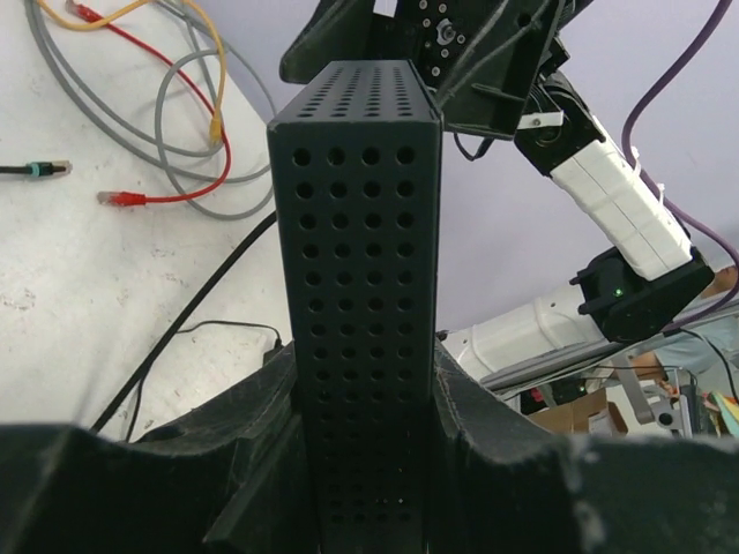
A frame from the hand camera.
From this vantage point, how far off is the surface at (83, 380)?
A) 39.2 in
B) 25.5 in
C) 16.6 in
C
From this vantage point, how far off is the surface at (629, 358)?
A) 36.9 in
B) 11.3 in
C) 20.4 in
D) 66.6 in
A
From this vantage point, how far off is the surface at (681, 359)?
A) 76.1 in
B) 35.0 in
B
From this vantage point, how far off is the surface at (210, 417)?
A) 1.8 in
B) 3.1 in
B
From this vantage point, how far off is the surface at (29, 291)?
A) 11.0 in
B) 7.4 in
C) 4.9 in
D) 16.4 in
D
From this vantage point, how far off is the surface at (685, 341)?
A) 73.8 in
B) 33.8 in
B
